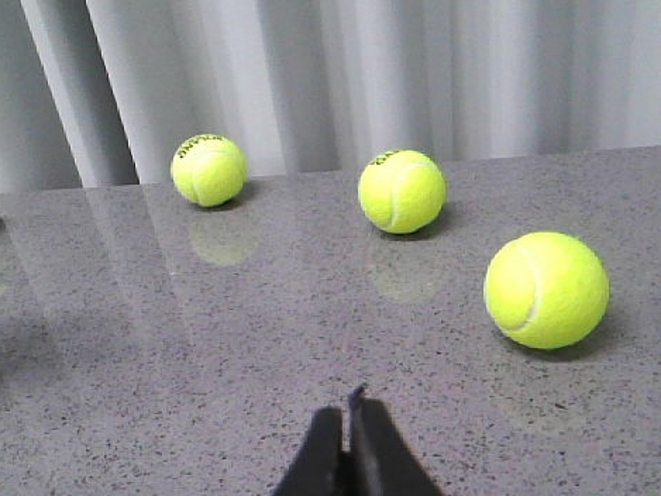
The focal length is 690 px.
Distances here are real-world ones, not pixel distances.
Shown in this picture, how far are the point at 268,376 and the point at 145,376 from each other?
0.262ft

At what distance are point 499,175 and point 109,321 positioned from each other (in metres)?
0.36

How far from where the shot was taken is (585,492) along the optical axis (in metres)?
0.31

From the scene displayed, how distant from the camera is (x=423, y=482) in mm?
86

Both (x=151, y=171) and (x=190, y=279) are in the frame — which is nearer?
(x=190, y=279)

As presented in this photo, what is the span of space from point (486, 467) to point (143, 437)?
184 mm

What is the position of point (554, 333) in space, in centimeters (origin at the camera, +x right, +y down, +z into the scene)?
(12.0, 4.6, 37.1)

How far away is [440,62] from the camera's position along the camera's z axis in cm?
66.7

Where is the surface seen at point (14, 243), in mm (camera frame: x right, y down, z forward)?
(-289, -4, 643)

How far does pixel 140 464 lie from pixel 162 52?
1.521 ft

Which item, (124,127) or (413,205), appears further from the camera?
(124,127)

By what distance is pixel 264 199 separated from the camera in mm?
655

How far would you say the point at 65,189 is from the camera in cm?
75.1

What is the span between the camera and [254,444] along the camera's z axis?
363 millimetres

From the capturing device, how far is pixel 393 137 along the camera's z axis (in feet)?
2.27

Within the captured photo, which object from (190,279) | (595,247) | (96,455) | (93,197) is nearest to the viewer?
(96,455)

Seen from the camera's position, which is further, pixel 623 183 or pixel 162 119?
pixel 162 119

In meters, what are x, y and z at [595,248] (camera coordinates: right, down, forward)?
(0.187, 0.001, 0.489)

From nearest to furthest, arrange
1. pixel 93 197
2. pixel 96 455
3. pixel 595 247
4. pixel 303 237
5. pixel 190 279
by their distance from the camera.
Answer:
pixel 96 455
pixel 595 247
pixel 190 279
pixel 303 237
pixel 93 197

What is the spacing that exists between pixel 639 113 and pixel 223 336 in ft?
1.45

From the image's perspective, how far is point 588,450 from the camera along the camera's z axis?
327 mm

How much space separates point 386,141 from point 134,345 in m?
0.34

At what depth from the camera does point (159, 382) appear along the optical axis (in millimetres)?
422
